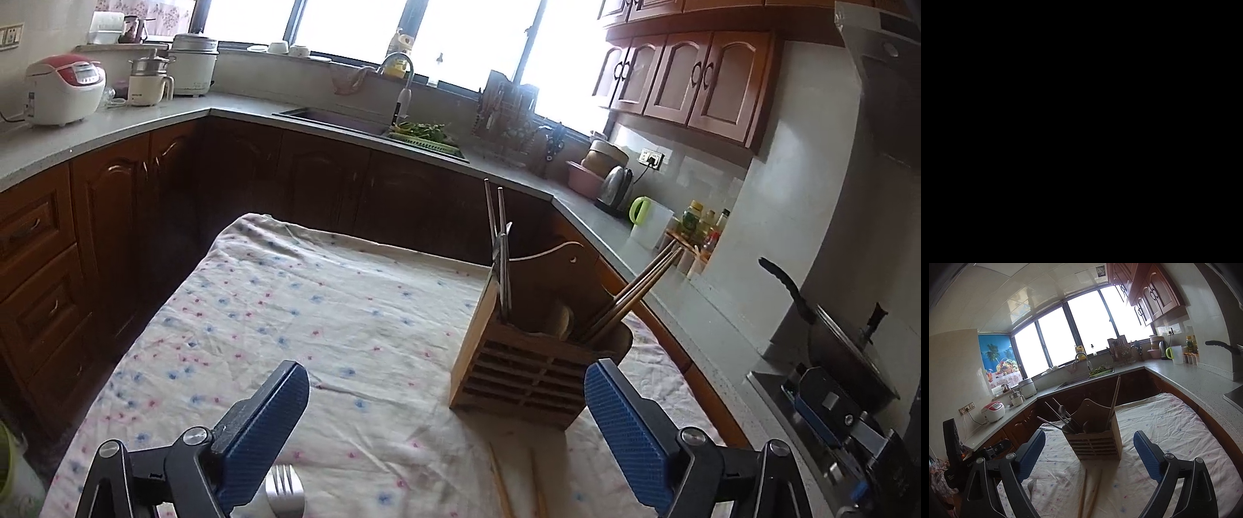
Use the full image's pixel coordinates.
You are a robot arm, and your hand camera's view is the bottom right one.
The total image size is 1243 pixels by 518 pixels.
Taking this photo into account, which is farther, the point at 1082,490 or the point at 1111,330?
the point at 1111,330

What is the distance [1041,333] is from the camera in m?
1.984

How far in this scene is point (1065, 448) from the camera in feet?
1.504

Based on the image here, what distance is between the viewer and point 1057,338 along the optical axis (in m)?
1.987

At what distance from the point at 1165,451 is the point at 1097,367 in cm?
165.9

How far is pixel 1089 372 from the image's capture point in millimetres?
1859

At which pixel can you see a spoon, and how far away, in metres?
(1062, 410), 0.363 metres

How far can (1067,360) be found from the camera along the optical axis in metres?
2.097

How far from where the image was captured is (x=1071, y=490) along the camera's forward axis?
0.850 ft

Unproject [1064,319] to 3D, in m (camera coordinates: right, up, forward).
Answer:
(-0.436, 1.423, 1.830)

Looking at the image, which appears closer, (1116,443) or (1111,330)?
(1116,443)

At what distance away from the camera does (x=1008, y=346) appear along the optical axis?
1.940m

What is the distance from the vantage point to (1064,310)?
68.86 inches

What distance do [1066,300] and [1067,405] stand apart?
1873 mm

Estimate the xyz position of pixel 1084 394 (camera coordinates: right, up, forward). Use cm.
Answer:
(-5.0, 3.7, 143.8)

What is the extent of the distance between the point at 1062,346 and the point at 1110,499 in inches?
87.83

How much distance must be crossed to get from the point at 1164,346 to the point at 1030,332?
2.349 meters
